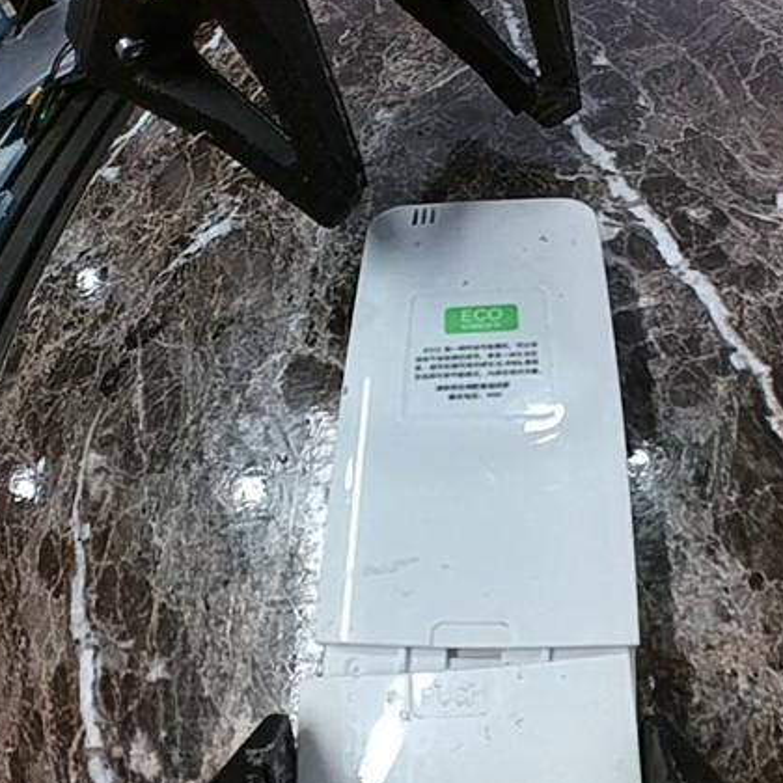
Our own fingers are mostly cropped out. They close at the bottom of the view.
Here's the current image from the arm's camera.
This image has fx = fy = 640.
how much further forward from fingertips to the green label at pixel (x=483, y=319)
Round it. 6 centimetres
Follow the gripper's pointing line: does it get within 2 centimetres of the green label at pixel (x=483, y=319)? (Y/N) N
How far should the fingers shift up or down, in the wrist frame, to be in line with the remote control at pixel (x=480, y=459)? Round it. 3 centimetres up
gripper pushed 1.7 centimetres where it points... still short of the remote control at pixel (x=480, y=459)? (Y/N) Y
